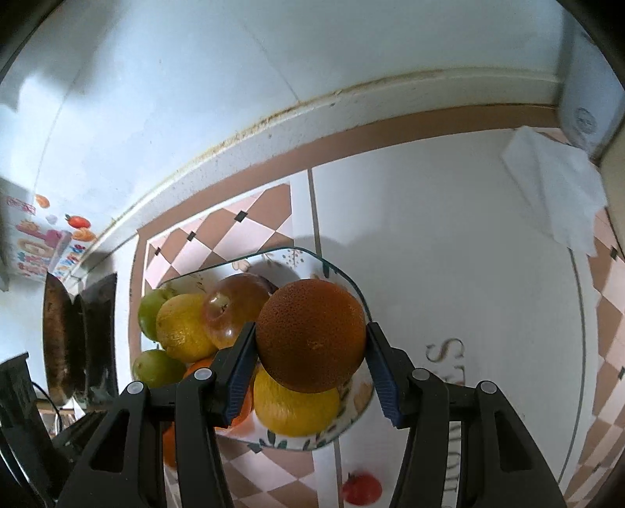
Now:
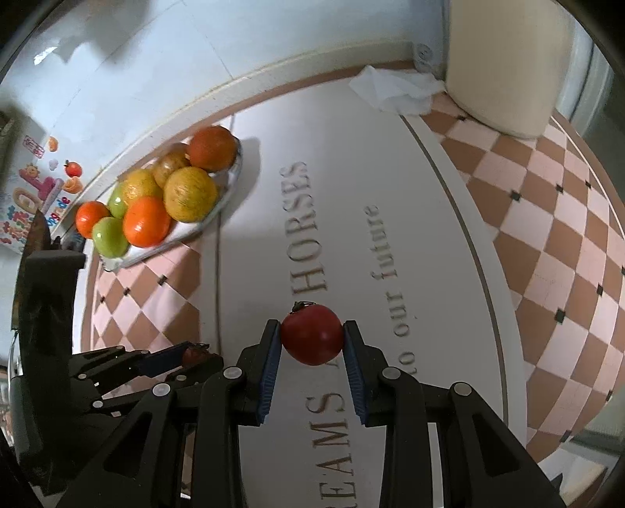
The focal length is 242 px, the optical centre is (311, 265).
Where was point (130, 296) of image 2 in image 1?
hidden
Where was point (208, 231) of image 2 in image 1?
hidden
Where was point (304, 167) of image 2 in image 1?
[459, 349]
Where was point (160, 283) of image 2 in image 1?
[253, 450]
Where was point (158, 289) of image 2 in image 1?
[249, 453]
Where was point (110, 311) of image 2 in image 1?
hidden
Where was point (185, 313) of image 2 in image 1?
[296, 488]
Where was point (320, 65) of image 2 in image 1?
[446, 97]
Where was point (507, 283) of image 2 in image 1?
out of view
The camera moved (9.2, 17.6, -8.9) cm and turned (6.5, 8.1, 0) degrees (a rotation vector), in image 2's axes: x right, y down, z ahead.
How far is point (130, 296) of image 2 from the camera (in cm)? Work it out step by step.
Same point in image 1: hidden, so can't triangulate
Estimated depth ~ 24.7 cm
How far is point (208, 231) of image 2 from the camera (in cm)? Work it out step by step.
Same point in image 1: hidden, so can't triangulate
Estimated depth ~ 23.8 cm
